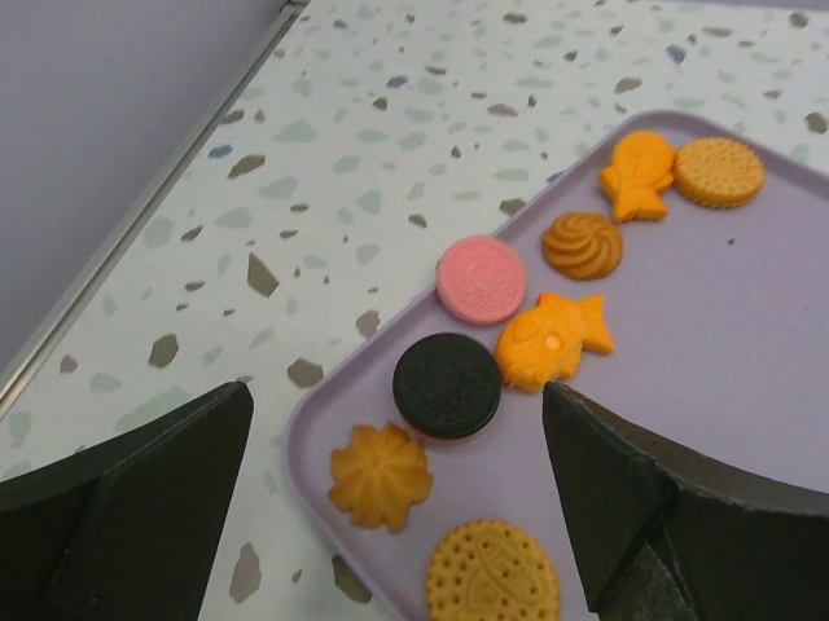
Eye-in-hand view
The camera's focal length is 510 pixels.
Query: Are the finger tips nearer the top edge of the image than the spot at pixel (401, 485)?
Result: Yes.
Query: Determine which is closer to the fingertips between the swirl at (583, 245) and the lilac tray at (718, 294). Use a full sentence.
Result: The jaws are nearer to one of the swirl at (583, 245) and the lilac tray, namely the swirl.
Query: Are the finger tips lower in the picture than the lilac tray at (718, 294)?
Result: Yes.
